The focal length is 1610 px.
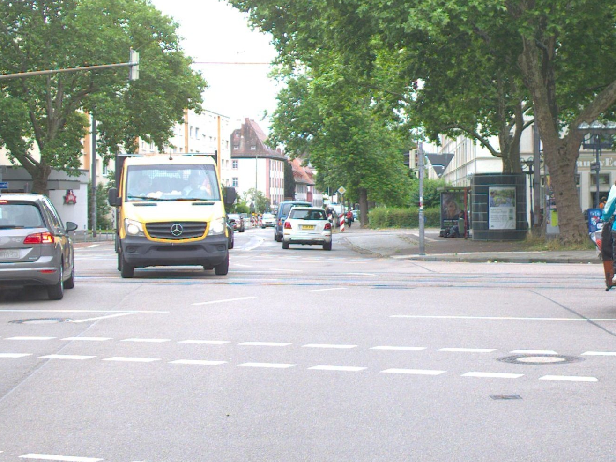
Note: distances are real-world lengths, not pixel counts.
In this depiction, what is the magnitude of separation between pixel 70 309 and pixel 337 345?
21.4ft

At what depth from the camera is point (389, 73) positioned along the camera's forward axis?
74.4m

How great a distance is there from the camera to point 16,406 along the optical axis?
39.1 ft

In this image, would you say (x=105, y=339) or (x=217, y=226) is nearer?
(x=105, y=339)

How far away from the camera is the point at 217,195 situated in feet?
97.7

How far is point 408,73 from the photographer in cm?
6697

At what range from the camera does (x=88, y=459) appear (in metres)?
9.57

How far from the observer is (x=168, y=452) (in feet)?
32.0

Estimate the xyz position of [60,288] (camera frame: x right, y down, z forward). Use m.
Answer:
(-3.61, 0.83, 23.45)

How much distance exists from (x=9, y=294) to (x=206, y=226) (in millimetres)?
4827

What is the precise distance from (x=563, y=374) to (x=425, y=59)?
52.3 meters

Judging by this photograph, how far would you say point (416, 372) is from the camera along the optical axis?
13.8m

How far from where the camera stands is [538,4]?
168 ft

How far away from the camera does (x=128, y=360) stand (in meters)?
15.0

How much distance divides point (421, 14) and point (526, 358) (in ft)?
106

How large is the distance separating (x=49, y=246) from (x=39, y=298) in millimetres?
1182

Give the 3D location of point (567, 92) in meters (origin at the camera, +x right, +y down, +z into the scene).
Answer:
(9.67, -5.11, 59.48)

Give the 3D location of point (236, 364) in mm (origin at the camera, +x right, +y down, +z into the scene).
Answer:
(-645, 1203, 14589)

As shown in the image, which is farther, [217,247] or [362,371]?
[217,247]

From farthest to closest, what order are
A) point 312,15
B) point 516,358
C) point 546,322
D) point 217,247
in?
point 312,15 → point 217,247 → point 546,322 → point 516,358

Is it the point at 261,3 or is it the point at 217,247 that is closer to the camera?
the point at 217,247

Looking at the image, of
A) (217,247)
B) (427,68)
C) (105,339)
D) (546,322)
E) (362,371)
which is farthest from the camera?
(427,68)

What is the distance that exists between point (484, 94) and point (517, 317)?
56.6m
